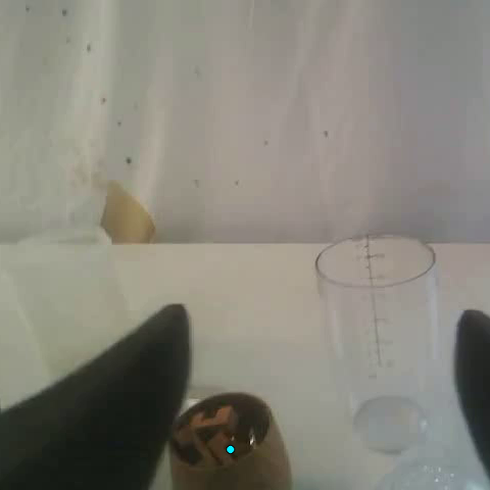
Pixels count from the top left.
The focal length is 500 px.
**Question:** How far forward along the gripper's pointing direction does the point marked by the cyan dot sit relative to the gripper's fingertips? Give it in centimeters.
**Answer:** ~12.7 cm

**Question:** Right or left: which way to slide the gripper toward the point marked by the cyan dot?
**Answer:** left

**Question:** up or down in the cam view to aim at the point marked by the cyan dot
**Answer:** down

